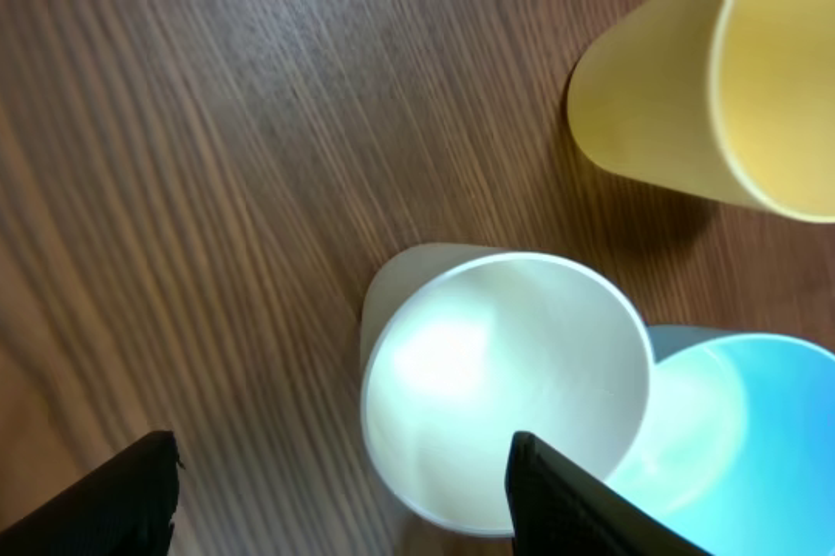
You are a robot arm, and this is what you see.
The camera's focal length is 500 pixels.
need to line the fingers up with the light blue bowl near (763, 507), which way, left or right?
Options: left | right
right

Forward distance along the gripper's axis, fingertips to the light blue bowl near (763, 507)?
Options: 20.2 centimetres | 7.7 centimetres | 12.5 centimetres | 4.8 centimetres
7.7 centimetres

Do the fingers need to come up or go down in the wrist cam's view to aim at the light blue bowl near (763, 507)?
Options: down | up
down

